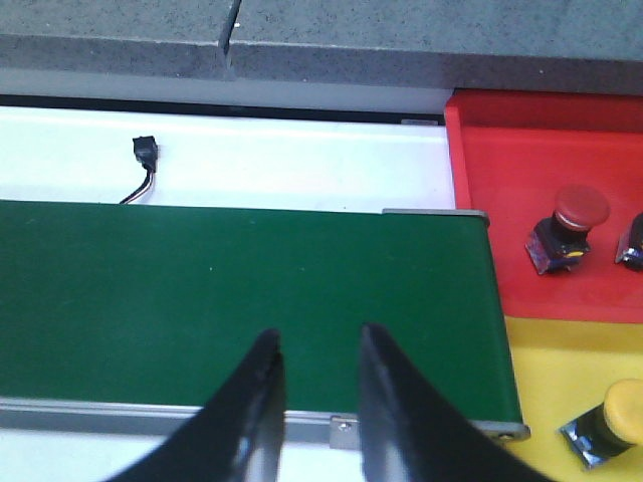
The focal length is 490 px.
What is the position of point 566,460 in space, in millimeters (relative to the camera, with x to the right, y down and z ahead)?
(164, 153, 330)

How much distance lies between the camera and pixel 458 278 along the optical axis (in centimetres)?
33.5

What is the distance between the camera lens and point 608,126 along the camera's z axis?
1.652ft

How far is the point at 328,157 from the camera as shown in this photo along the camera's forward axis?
0.497 meters

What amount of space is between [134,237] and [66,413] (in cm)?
12.1

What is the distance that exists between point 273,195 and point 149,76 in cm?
17.2

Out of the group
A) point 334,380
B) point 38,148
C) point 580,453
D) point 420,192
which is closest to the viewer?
point 334,380

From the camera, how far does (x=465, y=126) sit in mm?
516

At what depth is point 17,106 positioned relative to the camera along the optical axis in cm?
54.3

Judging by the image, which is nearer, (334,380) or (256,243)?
(334,380)

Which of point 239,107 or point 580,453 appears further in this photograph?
point 239,107

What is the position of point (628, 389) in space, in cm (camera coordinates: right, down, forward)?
(17.6, 9.1, 28.3)

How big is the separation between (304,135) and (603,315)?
0.314 meters

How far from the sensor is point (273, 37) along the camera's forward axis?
0.455 m

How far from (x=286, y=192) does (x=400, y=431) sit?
0.403 m

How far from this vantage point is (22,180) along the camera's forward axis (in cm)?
48.1

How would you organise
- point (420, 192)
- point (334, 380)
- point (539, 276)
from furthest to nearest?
point (420, 192) → point (539, 276) → point (334, 380)

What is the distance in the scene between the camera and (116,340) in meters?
0.311

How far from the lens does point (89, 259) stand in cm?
34.5

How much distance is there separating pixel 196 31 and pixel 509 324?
370 mm

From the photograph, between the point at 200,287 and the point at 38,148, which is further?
the point at 38,148

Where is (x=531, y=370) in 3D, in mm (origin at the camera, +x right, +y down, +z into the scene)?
(157, 103, 366)

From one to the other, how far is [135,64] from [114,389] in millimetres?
314
